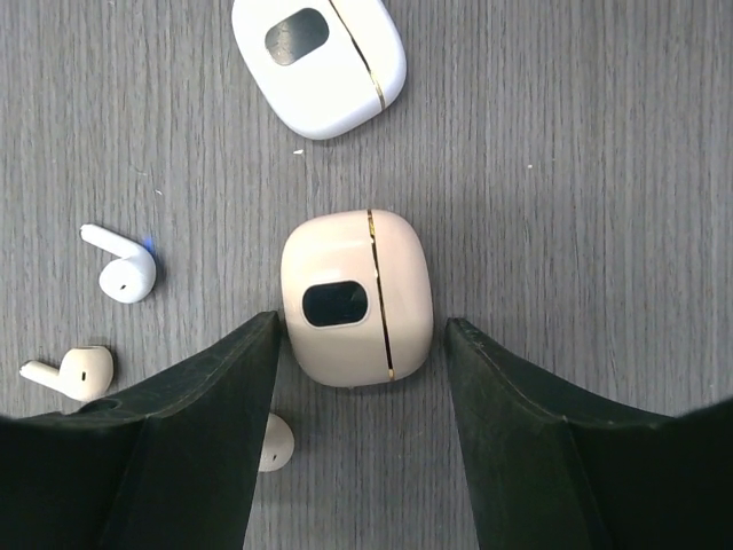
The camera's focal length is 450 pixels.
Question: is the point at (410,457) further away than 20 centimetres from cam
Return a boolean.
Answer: False

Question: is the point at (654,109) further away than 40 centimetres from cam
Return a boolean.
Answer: False

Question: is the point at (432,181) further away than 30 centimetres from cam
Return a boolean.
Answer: False

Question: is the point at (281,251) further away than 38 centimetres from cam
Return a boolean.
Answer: False

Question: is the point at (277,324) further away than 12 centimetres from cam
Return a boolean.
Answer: True

